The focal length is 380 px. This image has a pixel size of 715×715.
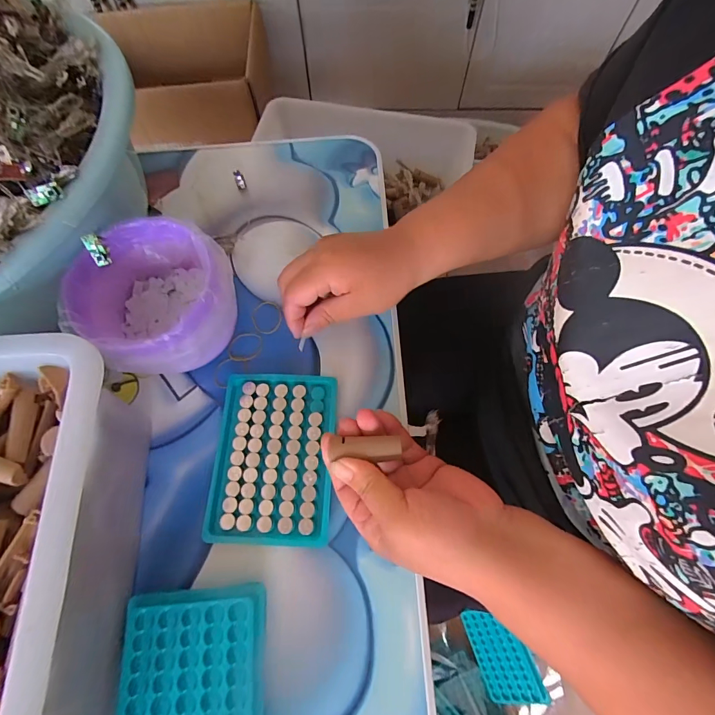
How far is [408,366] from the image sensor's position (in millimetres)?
427

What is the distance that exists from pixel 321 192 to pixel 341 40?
0.739 metres

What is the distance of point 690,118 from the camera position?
17.5 centimetres

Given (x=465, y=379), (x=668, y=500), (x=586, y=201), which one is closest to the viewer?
(x=668, y=500)

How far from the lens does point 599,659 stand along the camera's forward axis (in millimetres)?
200

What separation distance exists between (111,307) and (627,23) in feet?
3.696

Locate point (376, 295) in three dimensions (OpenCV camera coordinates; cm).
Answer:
(1.5, -4.9, 30.1)

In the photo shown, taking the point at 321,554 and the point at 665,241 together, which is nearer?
the point at 665,241

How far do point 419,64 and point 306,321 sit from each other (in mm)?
938

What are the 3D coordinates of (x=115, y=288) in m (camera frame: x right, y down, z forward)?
(-0.211, -0.060, 0.331)

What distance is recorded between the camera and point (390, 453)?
25.6cm

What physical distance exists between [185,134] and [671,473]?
2.933 ft

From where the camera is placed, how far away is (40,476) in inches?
9.45

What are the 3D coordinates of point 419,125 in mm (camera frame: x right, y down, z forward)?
(107, -404, 658)

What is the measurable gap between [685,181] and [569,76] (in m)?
1.034

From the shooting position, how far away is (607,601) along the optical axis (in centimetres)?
20.8

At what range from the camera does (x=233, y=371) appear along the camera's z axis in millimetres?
338

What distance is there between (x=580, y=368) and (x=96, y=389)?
0.956 feet

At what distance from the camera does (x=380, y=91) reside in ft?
3.255

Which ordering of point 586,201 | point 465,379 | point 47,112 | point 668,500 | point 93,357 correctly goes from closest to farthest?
point 668,500 → point 586,201 → point 93,357 → point 47,112 → point 465,379

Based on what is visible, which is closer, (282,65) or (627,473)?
(627,473)

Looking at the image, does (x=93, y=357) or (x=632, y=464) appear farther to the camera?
(x=93, y=357)

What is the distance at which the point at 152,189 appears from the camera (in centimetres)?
42.2
